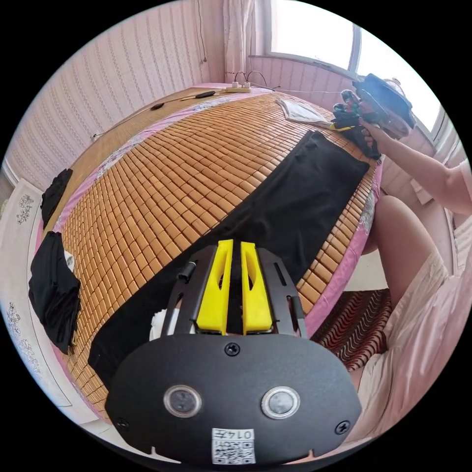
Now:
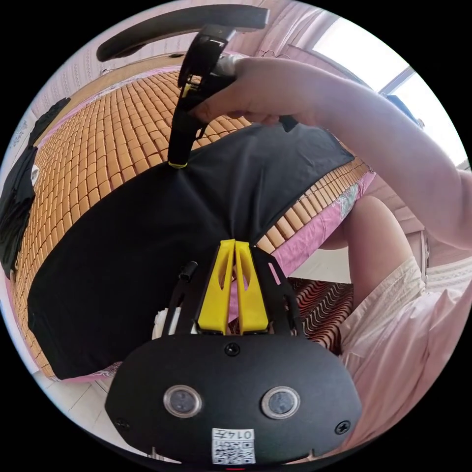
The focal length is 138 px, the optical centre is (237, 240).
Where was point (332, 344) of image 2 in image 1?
[378, 346]
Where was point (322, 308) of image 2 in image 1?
[367, 317]
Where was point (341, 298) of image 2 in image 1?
[381, 304]
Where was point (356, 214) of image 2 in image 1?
[379, 219]
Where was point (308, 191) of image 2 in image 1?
[334, 228]
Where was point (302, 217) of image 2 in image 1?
[335, 258]
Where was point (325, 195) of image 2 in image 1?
[349, 225]
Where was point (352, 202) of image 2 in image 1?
[372, 211]
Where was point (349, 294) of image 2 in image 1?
[387, 299]
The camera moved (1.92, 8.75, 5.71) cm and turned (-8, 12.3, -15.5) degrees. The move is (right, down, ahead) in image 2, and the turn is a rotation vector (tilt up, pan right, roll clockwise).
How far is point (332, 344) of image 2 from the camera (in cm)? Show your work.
Match in image 1: (378, 346)
Lens distortion: too large to triangulate
Estimated depth ≈ 20.9 cm
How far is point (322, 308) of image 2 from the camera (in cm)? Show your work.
Match in image 1: (367, 317)
Lens distortion: too large to triangulate
Estimated depth ≈ 29.6 cm
